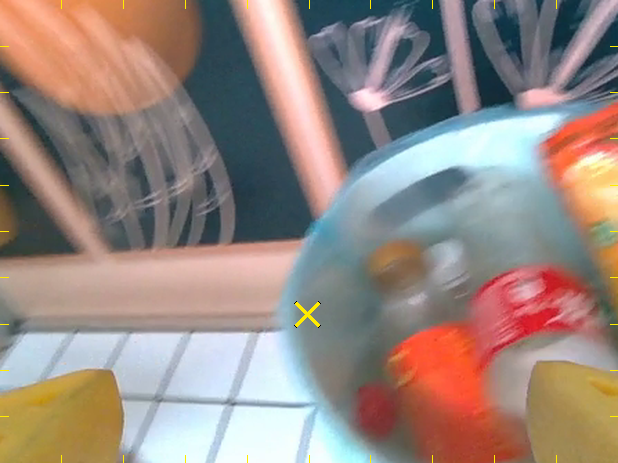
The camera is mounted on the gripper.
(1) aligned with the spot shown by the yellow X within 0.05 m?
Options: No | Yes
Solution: No
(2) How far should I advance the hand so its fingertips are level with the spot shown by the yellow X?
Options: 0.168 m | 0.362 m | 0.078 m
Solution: 0.168 m
